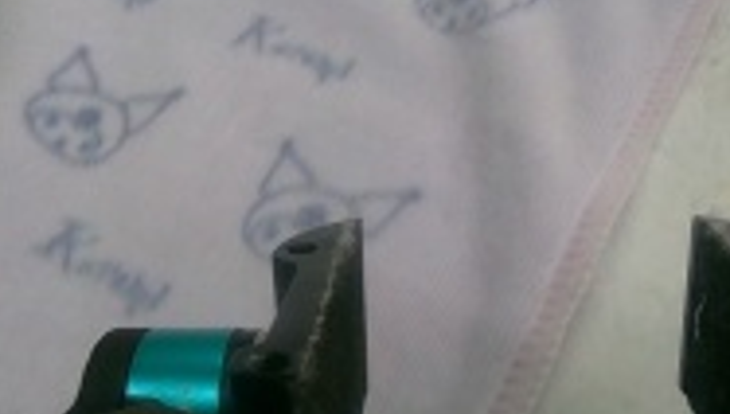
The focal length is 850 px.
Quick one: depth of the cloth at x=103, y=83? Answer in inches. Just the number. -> 7.1
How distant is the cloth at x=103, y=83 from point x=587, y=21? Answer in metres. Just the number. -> 0.098
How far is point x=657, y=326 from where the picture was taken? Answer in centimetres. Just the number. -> 12.7
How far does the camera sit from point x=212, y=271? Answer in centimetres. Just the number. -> 14.7
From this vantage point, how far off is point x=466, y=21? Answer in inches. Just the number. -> 6.8
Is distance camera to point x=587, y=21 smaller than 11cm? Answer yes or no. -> no
